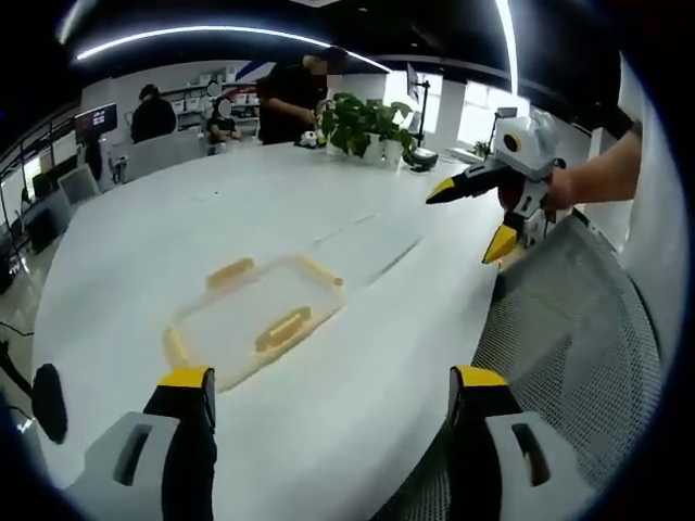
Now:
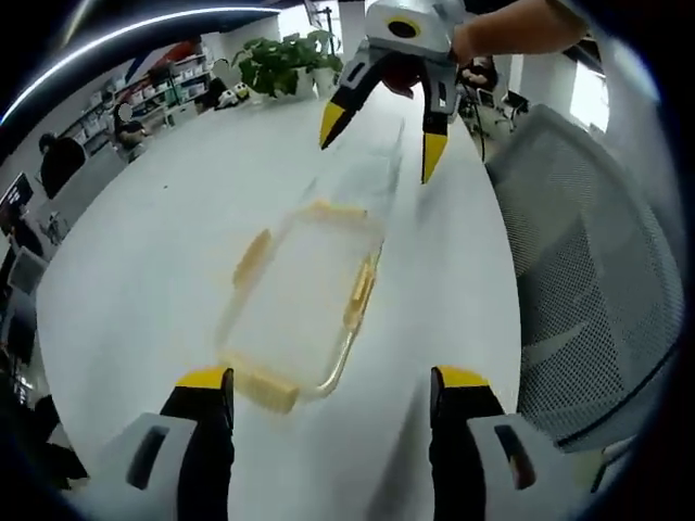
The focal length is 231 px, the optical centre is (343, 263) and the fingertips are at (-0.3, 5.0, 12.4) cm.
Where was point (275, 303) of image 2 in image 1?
[229, 313]
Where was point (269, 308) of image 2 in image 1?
[222, 315]
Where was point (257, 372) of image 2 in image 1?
[185, 351]
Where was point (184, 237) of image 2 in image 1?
[203, 237]
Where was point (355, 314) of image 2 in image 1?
[271, 348]
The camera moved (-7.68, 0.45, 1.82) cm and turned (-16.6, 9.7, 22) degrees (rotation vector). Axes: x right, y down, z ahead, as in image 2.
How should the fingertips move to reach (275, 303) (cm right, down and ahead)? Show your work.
In image 1: (229, 313)
Lens distortion: too large to triangulate
Depth by eye ≈ 18.8 cm
Right of the camera ≈ -5.8 cm
Down from the camera ≈ 3.4 cm
From the fingertips = (right, down, depth) − fingertips = (-5.8, 3.4, 18.8) − (-0.3, 5.0, 12.4) = (-5.5, -1.6, 6.4) cm
Between the fingers? no
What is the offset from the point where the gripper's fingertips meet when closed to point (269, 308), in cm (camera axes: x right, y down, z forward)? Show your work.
In image 1: (222, 315)
Lens distortion: too large to triangulate
Depth by eye ≈ 18.5 cm
Right of the camera ≈ -6.2 cm
Down from the camera ≈ 3.8 cm
From the fingertips = (right, down, depth) − fingertips = (-6.2, 3.8, 18.5) − (-0.3, 5.0, 12.4) = (-5.9, -1.2, 6.1) cm
Between the fingers? no
